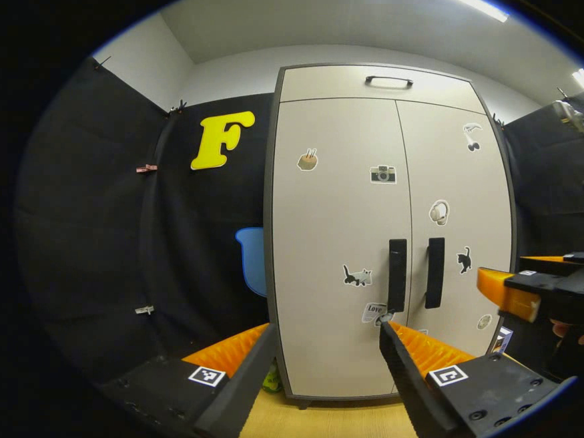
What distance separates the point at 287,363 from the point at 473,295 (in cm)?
43.7

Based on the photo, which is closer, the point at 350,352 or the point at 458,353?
the point at 458,353

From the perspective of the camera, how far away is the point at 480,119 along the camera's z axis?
0.312 meters

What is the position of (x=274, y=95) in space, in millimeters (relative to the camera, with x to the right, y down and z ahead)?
(-54, -332, 432)

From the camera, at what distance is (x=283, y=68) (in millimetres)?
451

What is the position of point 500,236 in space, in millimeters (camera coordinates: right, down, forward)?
(431, 37, 284)

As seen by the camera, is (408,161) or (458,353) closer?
(458,353)

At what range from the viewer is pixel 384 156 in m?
0.364

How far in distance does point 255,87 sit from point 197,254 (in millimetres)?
960

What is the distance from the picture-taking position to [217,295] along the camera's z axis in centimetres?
81.0

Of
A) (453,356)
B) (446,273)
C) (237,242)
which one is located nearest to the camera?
(453,356)

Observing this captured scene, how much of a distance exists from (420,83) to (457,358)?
0.604 metres

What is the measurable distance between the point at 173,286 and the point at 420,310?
3.052 feet

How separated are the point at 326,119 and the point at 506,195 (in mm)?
444

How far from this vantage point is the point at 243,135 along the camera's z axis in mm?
869

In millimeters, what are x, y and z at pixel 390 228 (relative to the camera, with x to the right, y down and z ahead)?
(176, 19, 352)

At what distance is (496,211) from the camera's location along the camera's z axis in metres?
0.292

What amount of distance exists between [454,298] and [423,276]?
0.317ft

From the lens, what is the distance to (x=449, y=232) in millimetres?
321

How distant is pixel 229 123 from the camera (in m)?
0.883

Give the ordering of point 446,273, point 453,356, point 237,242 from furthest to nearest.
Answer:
point 237,242 → point 446,273 → point 453,356

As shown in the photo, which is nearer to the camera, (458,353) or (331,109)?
(458,353)

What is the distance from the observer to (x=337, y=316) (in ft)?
1.184
